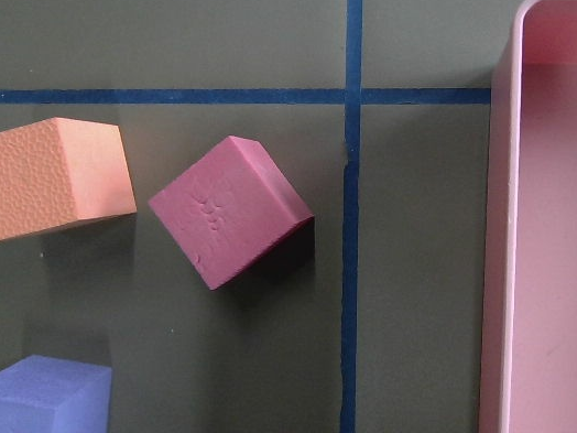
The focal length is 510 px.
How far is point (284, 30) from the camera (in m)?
0.33
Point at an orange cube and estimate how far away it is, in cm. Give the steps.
Location: (61, 168)
Opposite edges: (44, 120), (67, 226)
Apparent span = sqrt((67 - 44)^2 + (226 - 120)^2) = 108 px
True span ≈ 6.1 cm
Distance from the camera = focal length * true span / apparent span = 510 * 6.1 / 108 = 28.8 cm
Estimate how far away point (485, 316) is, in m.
0.31
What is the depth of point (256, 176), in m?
0.28
